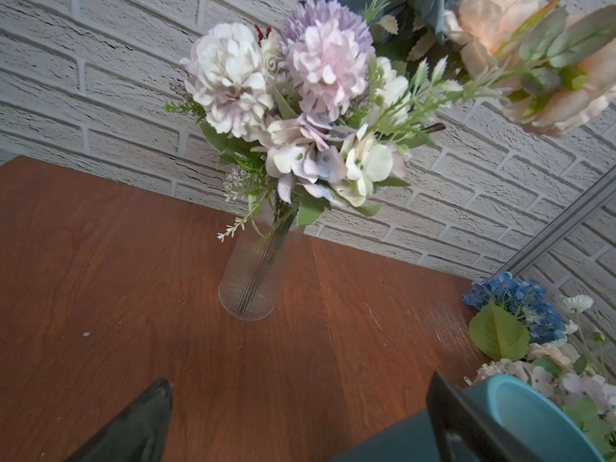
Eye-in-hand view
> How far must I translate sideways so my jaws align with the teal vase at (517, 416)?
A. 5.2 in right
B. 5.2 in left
A
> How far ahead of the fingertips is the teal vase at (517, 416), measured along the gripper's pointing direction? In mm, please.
32 mm
